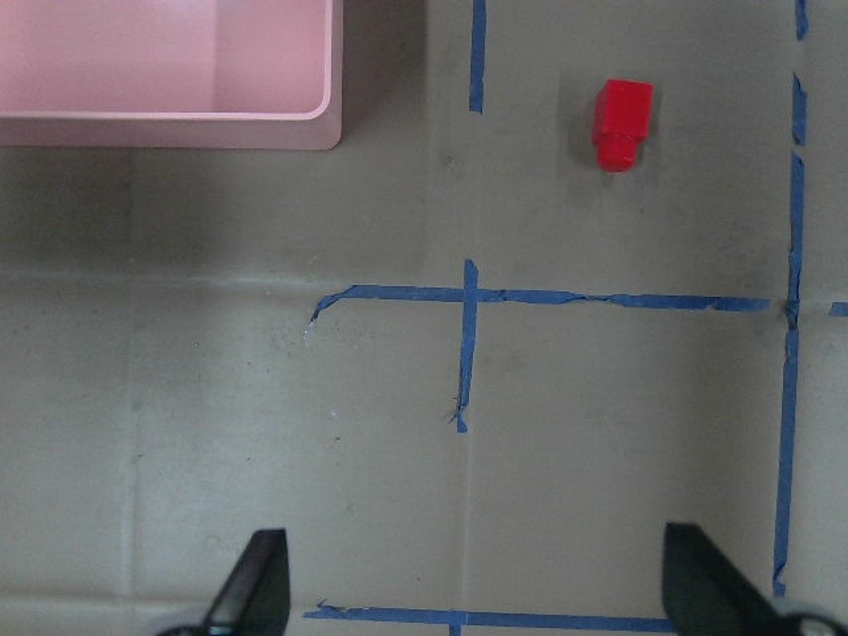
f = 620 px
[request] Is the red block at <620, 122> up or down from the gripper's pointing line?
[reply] up
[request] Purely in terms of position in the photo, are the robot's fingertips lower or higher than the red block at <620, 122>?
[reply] lower
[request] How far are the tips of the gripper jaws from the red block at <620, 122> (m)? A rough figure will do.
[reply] approximately 0.34 m
